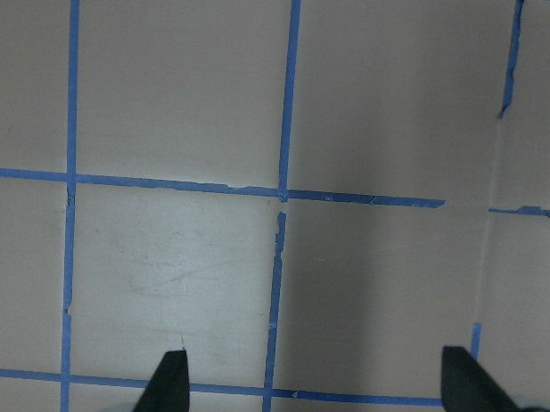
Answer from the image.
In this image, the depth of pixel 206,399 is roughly 49.1 cm.
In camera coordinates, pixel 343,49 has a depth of 45.5 cm.
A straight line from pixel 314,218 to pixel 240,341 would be 16.9 cm long.
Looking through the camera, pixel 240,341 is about 48.5 cm away.
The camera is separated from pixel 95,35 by 45.4 cm.
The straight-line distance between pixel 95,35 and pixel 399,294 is 44.9 cm.
